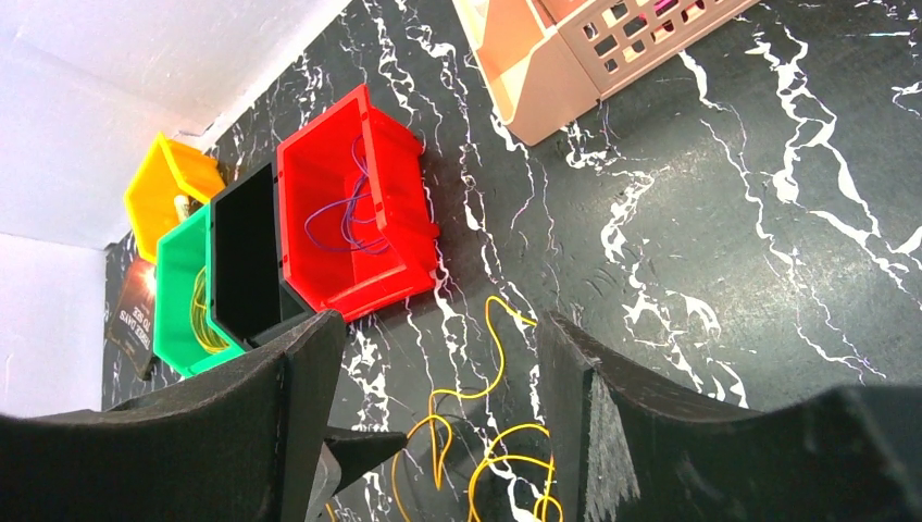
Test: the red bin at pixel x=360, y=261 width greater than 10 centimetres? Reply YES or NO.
YES.

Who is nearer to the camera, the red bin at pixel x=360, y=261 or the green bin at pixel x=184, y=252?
The red bin.

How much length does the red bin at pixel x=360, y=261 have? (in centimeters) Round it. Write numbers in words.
Nineteen centimetres.

